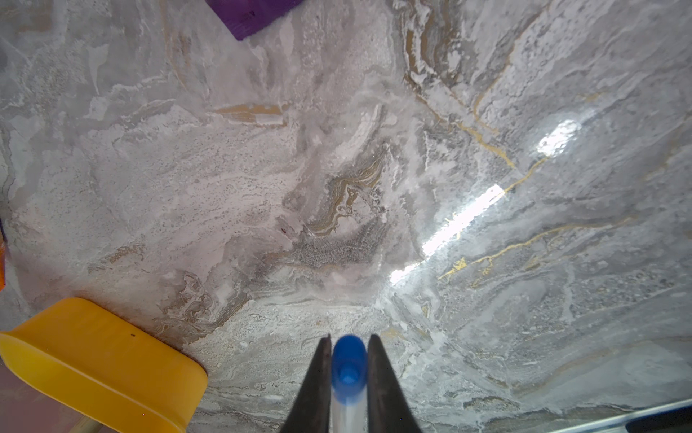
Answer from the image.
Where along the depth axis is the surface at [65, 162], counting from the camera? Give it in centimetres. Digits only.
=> 21.8
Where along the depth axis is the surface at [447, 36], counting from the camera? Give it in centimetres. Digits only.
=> 12.2
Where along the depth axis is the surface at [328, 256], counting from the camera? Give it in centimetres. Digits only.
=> 20.6
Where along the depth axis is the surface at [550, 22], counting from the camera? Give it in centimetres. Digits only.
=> 11.2
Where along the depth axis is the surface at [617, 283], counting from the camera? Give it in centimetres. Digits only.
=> 16.4
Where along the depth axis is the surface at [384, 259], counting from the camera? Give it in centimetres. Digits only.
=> 19.6
